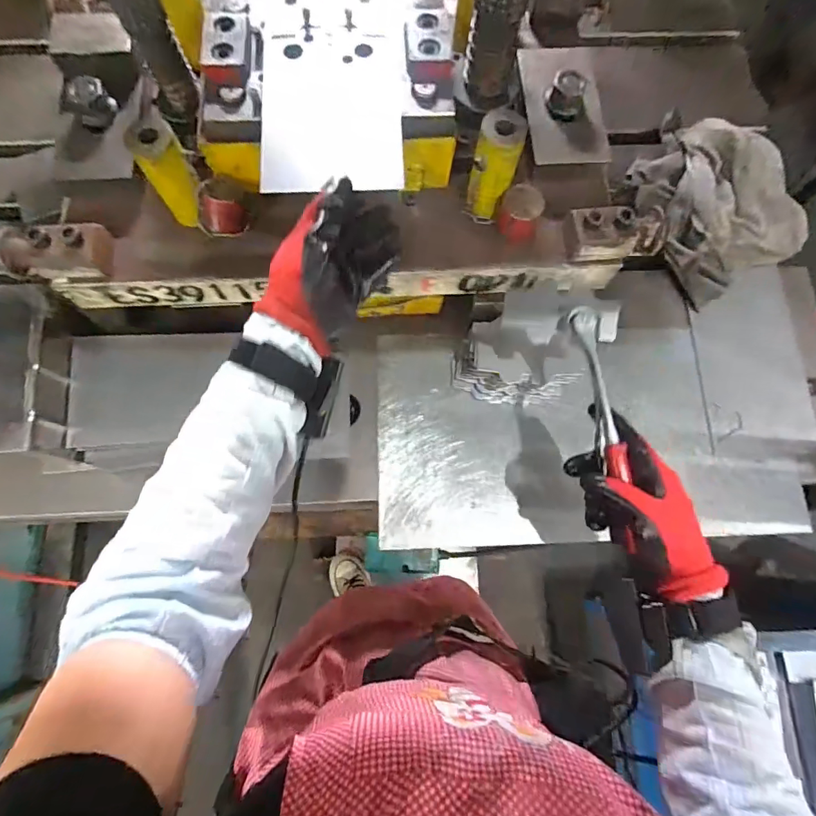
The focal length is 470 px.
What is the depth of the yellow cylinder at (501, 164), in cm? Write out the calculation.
Opposite edges: (509, 108), (481, 221)
Real size ~ 11.0 cm
Size in the image = sqrt((509 - 481)**2 + (221 - 108)**2) = 116 px
Distance from the camera = focal length * real size / size in the image = 470 * 11.0 / 116 = 44.6 cm
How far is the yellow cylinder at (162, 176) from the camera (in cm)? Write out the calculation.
Opposite edges: (133, 122), (198, 227)
Real size ~ 11.3 cm
Size in the image = sqrt((198 - 133)**2 + (227 - 122)**2) = 123 px
Distance from the camera = focal length * real size / size in the image = 470 * 11.3 / 123 = 43.2 cm
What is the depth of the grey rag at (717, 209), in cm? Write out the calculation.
Opposite edges: (673, 109), (760, 266)
Real size ~ 23.4 cm
Size in the image = sqrt((760 - 673)**2 + (266 - 109)**2) = 179 px
Distance from the camera = focal length * real size / size in the image = 470 * 23.4 / 179 = 61.4 cm
